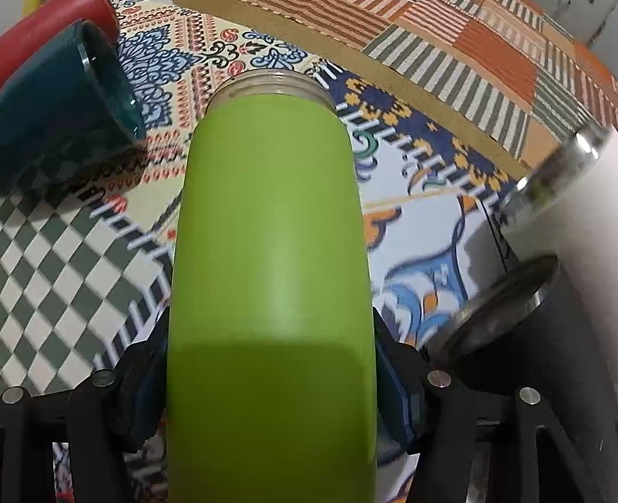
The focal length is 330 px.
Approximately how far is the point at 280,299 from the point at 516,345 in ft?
0.24

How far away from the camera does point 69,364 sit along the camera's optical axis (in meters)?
0.11

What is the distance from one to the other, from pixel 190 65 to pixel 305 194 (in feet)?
0.49

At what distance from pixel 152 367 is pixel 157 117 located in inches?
5.52

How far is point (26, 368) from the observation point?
108 millimetres

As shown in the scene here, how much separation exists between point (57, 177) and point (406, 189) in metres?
0.17

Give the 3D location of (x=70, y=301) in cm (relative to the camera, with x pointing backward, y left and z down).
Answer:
(-12.3, 11.0, 2.5)

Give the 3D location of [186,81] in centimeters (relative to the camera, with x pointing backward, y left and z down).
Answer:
(-16.9, 7.2, -10.2)

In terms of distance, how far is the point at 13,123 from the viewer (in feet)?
0.28

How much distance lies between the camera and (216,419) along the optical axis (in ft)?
0.23

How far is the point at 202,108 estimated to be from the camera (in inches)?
6.42

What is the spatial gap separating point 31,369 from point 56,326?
0.094 ft

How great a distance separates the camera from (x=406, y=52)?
1.468 feet

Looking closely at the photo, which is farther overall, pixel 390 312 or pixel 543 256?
pixel 390 312

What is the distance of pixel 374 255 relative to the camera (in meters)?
0.15

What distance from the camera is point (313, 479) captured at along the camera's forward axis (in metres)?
0.07

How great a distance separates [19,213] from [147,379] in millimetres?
143

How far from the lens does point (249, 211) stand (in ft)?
0.28

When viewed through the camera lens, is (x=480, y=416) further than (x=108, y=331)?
No

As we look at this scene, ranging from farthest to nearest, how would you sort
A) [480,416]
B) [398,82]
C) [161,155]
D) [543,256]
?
[398,82] > [161,155] > [543,256] > [480,416]

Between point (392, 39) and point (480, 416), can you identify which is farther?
point (392, 39)

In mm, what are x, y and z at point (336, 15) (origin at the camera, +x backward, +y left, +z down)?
(-461, -61, -402)

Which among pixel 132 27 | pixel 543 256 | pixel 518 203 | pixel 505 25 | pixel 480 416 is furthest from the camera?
pixel 505 25
